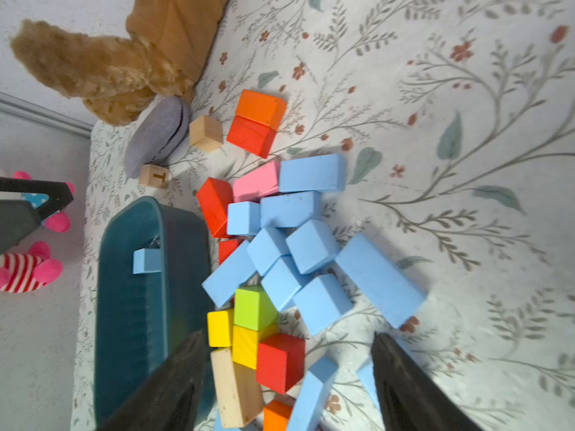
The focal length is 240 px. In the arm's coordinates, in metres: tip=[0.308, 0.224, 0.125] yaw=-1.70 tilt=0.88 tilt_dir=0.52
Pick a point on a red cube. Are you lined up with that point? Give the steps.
Red cube: pixel (278, 362)
Spot straight below the gripper: (378, 308)
Offset right in the image ≈ -0.072 m
Offset up in the image ≈ -0.042 m
Image right, in the arm's axes = (cos(yaw), sin(yaw)) = (cos(-1.70), sin(-1.70)) = (-0.129, -0.992)
Image up, in the arm's axes = (-sin(yaw), cos(yaw)) = (0.992, -0.129)
Move = offset right × image right + offset up × image up = -0.072 × (-0.129, -0.992) + (-0.042) × (0.992, -0.129) = (-0.032, 0.077) m
Goal = tip + move = (0.308, 0.224) + (-0.032, 0.077) = (0.276, 0.301) m
Length of the move = √((-0.032)² + 0.077²) = 0.083 m
Lined up (within 0.02 m)? 0.083 ≥ 0.02, so no
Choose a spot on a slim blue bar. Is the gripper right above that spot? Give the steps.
Slim blue bar: pixel (314, 388)
Spot straight below the gripper: (378, 308)
Offset right in the image ≈ -0.041 m
Offset up in the image ≈ -0.053 m
Image right, in the arm's axes = (cos(yaw), sin(yaw)) = (cos(-1.70), sin(-1.70)) = (-0.129, -0.992)
Image up, in the arm's axes = (-sin(yaw), cos(yaw)) = (0.992, -0.129)
Move = offset right × image right + offset up × image up = -0.041 × (-0.129, -0.992) + (-0.053) × (0.992, -0.129) = (-0.047, 0.048) m
Goal = tip + move = (0.308, 0.224) + (-0.047, 0.048) = (0.261, 0.272) m
Length of the move = √((-0.047)² + 0.048²) = 0.067 m
Lined up (within 0.02 m)? 0.067 ≥ 0.02, so no
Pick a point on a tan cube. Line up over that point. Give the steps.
Tan cube: pixel (153, 175)
Spot straight below the gripper: (378, 308)
Offset right in the image ≈ -0.310 m
Offset up in the image ≈ 0.150 m
Image right, in the arm's axes = (cos(yaw), sin(yaw)) = (cos(-1.70), sin(-1.70)) = (-0.129, -0.992)
Image up, in the arm's axes = (-sin(yaw), cos(yaw)) = (0.992, -0.129)
Move = offset right × image right + offset up × image up = -0.310 × (-0.129, -0.992) + 0.150 × (0.992, -0.129) = (0.189, 0.288) m
Goal = tip + move = (0.308, 0.224) + (0.189, 0.288) = (0.497, 0.512) m
Length of the move = √(0.189² + 0.288²) = 0.344 m
Lined up before the move (within 0.02 m)? 0.344 ≥ 0.02, so no
